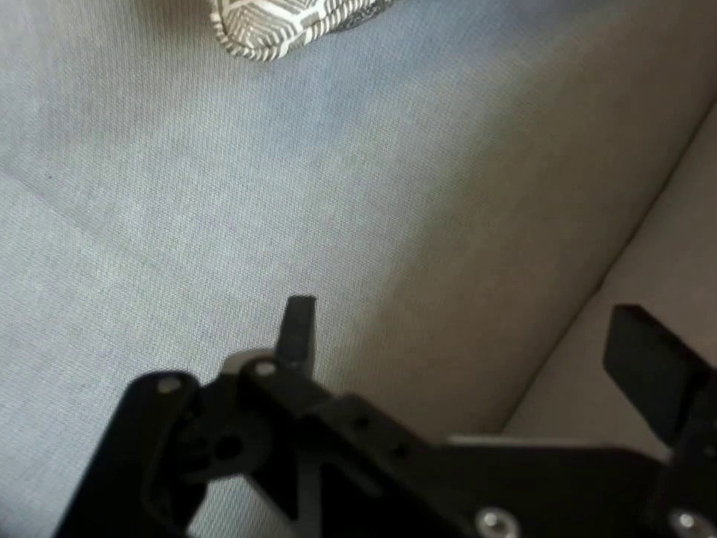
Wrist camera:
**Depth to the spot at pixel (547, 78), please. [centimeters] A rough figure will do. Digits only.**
37

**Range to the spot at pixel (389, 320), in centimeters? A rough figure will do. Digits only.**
36

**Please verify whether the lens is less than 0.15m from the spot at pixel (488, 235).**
No

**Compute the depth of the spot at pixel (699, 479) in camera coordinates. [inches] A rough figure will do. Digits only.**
3

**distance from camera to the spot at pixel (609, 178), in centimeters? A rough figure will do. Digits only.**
37

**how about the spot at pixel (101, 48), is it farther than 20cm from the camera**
Yes

